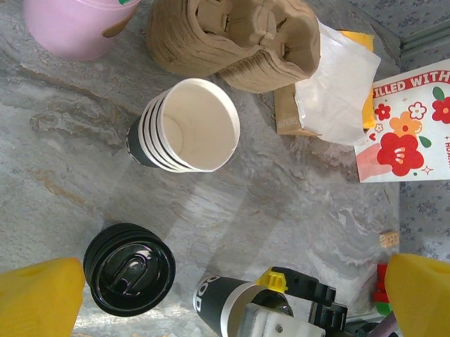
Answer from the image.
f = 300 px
<question>To move the pink cup away from the middle of the image, do I slide it right or left?</question>
<answer>left</answer>
<question>If this image were split down the middle into two tiles, which tile would hold the pink cup, right or left?</question>
<answer>left</answer>
<question>Would a small rightward shift of the gripper, as seen by the wrist camera, take it toward or away from the black lid?</question>
<answer>away from</answer>
<question>If you had to nudge the black lid into the gripper's reach, which direction, left or right, in the camera frame would you nudge it?</question>
<answer>right</answer>
